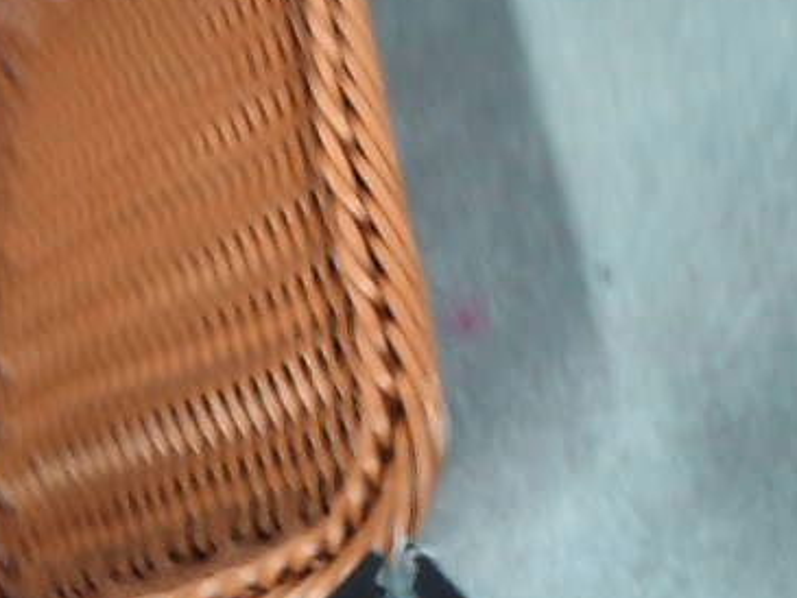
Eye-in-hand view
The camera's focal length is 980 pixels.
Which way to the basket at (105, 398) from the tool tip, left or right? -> left
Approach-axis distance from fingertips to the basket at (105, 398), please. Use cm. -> 14.7
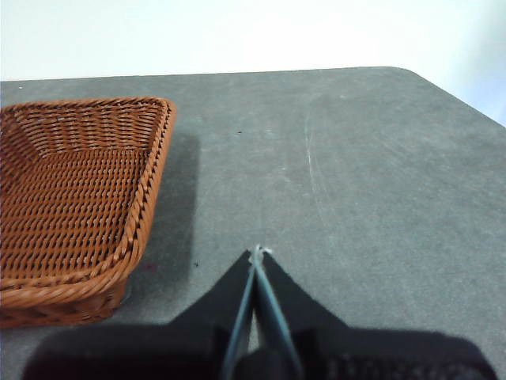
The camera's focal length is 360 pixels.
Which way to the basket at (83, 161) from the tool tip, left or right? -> left
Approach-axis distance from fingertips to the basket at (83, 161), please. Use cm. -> 25.5
